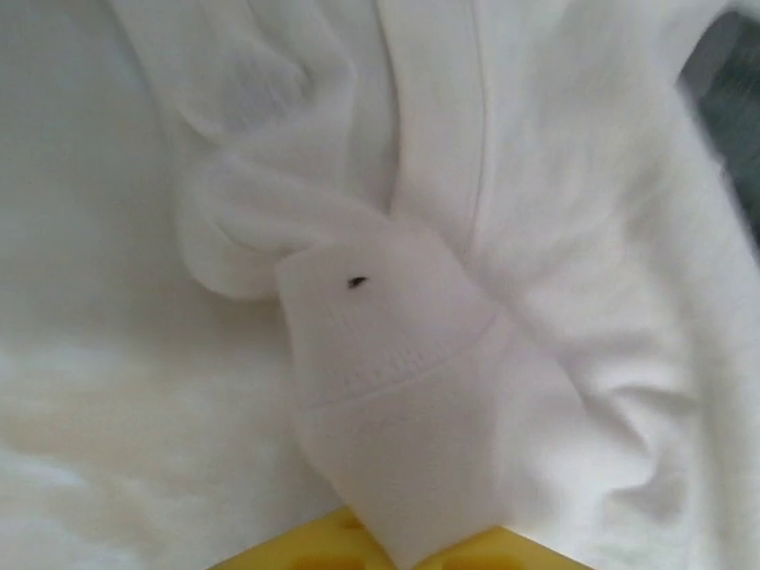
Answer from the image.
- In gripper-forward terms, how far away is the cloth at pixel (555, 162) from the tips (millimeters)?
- 75 mm
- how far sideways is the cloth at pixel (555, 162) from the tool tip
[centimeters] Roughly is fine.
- 4 cm to the right
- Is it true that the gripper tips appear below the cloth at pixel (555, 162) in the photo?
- yes
